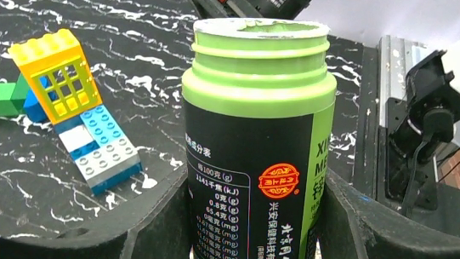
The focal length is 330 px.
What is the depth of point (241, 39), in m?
0.083
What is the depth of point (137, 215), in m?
0.085
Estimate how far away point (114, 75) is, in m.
0.531
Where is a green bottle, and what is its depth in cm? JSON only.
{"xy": [259, 88], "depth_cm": 8.7}
